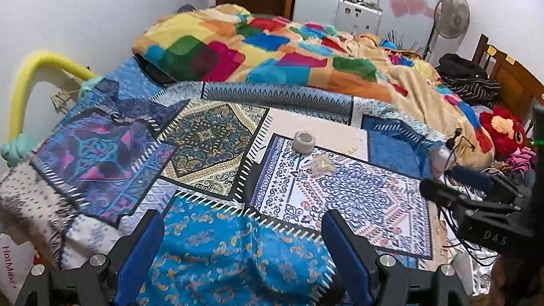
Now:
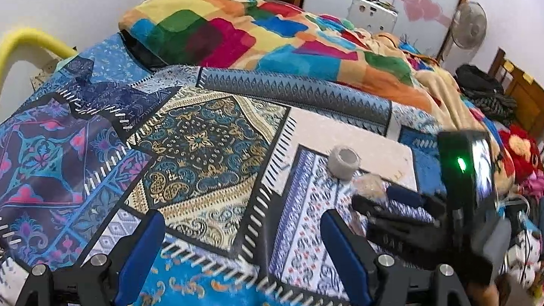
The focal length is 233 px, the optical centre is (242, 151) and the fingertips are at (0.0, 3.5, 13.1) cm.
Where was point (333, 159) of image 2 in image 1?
[295, 140]
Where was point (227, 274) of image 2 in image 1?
[226, 209]
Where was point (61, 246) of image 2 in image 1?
[119, 204]
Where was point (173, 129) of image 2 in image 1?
[188, 129]
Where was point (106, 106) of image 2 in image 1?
[140, 116]
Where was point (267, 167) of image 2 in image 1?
[251, 148]
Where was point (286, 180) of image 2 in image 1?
[263, 155]
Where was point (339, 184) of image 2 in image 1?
[301, 156]
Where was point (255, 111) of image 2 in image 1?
[244, 113]
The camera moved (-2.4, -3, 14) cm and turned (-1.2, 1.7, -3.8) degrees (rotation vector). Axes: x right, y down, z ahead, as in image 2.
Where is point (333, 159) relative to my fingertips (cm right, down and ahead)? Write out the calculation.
In image 1: (295, 140)
Lens distortion: too large to triangulate
Depth ~ 24.6 cm
Right of the camera ~ 10.1 cm
Down from the camera ~ 0.9 cm
From the fingertips = (right, down, depth) - fingertips = (10.1, 0.9, 24.6) - (0.0, 3.5, 13.1) = (10.1, -2.6, 11.5) cm
If I closed now, would that point be between the fingertips? no
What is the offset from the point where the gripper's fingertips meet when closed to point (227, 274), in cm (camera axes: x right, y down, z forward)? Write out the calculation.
In image 1: (226, 209)
Lens distortion: too large to triangulate
Depth ~ 17.1 cm
Right of the camera ~ -1.3 cm
Down from the camera ~ 10.0 cm
From the fingertips = (right, down, depth) - fingertips = (-1.3, 10.0, 17.1) - (0.0, 3.5, 13.1) = (-1.3, 6.5, 4.0) cm
If I closed now, would that point be between the fingertips? no
